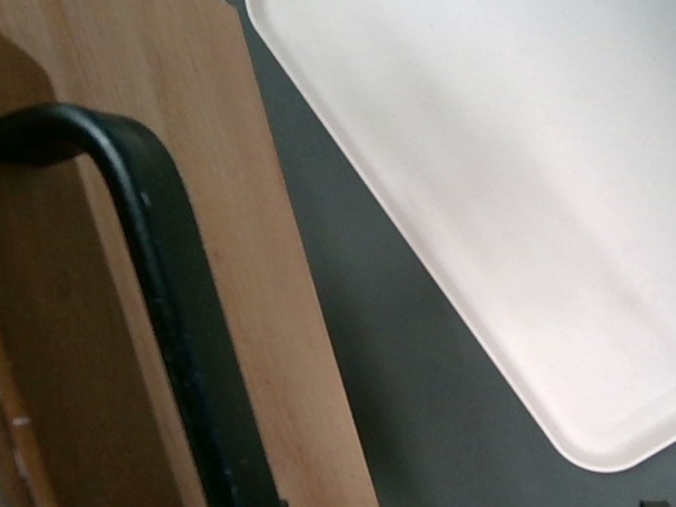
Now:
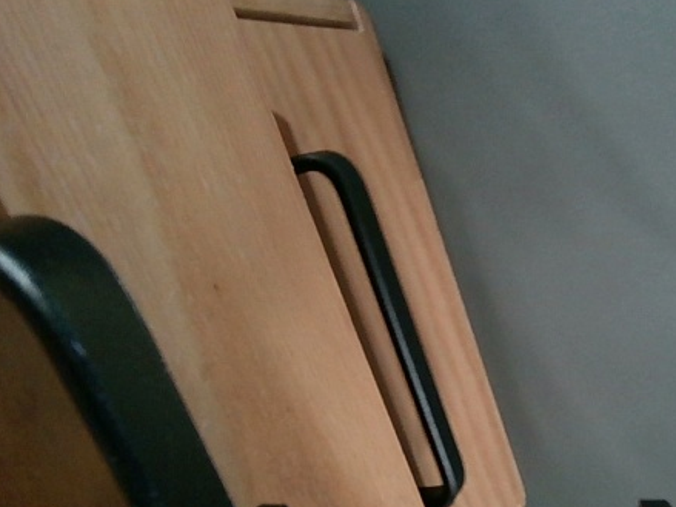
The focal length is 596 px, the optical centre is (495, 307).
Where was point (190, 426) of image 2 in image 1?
on the gripper
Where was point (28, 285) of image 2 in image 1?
on the gripper
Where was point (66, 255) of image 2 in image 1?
on the gripper
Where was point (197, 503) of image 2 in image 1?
on the gripper
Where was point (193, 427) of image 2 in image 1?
on the gripper
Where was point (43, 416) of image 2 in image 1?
on the gripper
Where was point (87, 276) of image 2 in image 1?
on the gripper
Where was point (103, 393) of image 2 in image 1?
on the gripper
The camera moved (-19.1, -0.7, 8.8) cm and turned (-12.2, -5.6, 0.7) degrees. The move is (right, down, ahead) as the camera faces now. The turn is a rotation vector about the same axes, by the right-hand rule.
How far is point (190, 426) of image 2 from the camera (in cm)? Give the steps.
Same point in image 1: it moves with the camera, so can't triangulate
Depth ≈ 8.7 cm
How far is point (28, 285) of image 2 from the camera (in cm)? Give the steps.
Same point in image 1: it moves with the camera, so can't triangulate
Depth ≈ 7.0 cm
